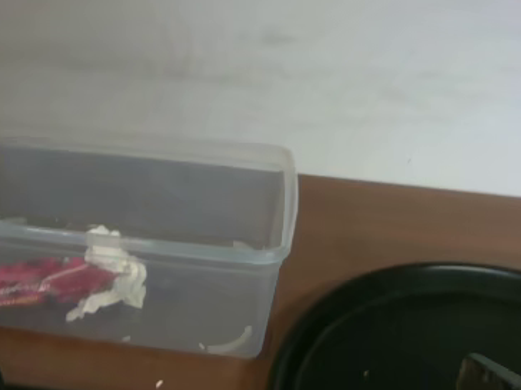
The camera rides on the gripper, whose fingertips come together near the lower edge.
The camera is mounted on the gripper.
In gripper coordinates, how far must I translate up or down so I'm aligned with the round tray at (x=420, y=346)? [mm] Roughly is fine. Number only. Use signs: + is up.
-171

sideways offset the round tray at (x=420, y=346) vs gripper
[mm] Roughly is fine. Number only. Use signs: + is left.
-142

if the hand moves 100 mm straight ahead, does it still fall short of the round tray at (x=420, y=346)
Yes.

